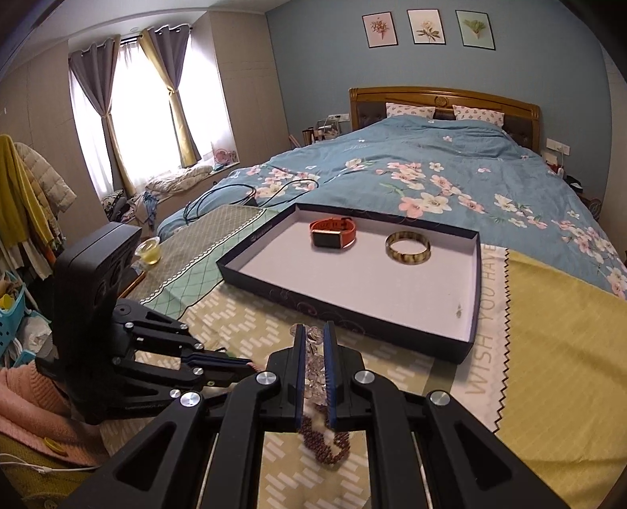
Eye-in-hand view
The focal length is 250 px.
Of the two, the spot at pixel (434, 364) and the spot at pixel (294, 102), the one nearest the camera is the spot at pixel (434, 364).
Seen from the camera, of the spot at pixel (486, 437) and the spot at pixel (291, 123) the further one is the spot at pixel (291, 123).
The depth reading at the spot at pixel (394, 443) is 5 cm.
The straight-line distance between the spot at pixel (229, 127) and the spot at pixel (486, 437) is 270 cm.
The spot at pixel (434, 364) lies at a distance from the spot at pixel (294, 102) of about 305 cm.
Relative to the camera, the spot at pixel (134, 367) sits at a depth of 12 cm.
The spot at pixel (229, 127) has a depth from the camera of 218 cm.
